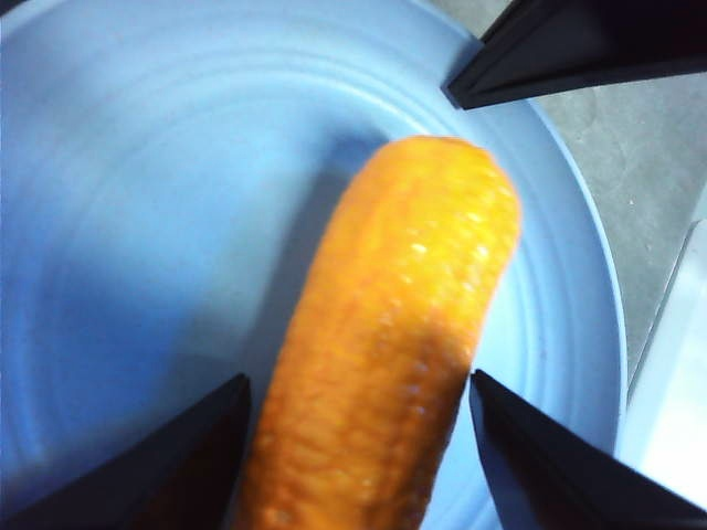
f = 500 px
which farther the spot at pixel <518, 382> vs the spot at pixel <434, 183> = The spot at pixel <518, 382>
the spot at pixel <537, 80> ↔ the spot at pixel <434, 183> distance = 0.052 m
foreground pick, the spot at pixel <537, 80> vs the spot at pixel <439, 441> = The spot at pixel <439, 441>
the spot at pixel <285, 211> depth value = 0.152 m
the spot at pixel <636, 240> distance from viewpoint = 0.319 m
